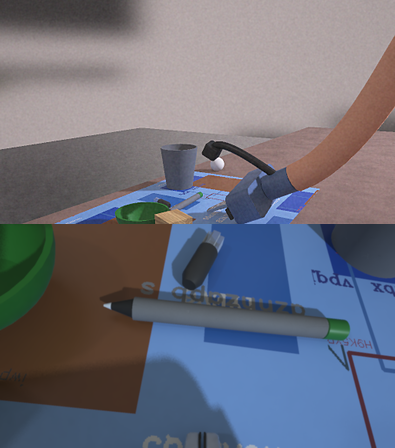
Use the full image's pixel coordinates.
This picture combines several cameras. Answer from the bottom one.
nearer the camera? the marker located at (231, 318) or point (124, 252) marker located at (231, 318)
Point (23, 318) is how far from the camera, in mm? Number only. 125
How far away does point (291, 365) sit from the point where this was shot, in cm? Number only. 13.3
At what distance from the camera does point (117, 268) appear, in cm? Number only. 14.9
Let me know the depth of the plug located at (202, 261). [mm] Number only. 144
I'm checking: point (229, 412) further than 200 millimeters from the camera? nope
